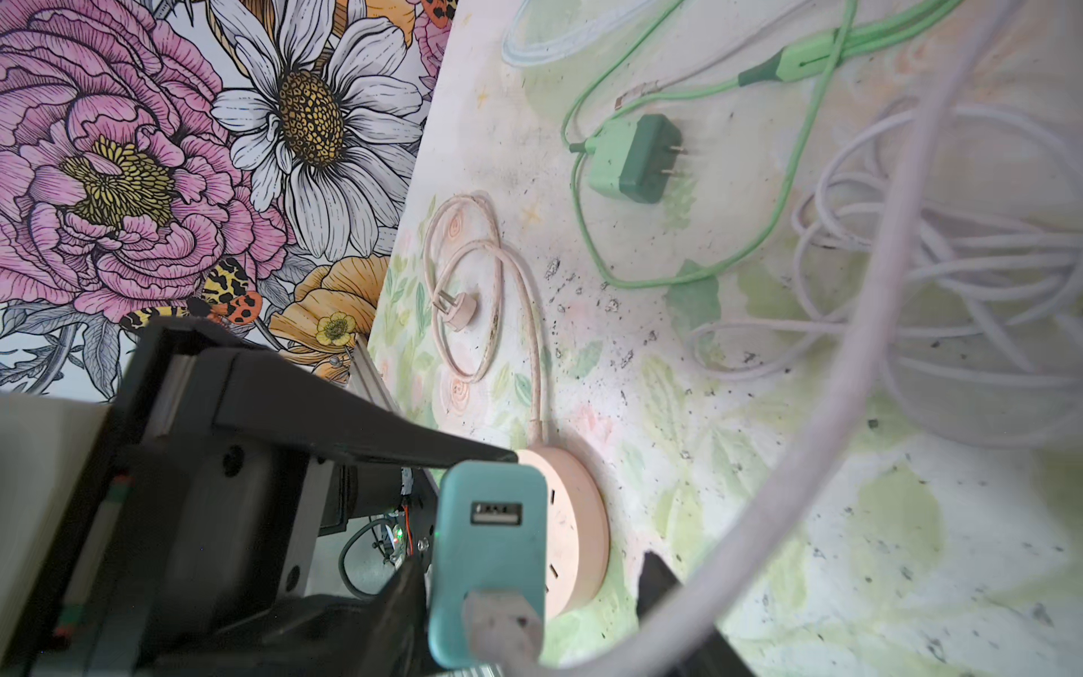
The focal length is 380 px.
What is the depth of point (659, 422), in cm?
21.9
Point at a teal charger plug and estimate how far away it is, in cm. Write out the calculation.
Position in the image: (491, 513)
Opposite edges: (432, 563), (544, 569)
Size in pixels = √((544 − 432)² + (569 − 563)²) = 112 px
True size ≈ 2.6 cm
Depth = focal length × true size ÷ size in pixels = 380 × 2.6 ÷ 112 = 8.8 cm
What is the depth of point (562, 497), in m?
0.23
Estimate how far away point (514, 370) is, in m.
0.33
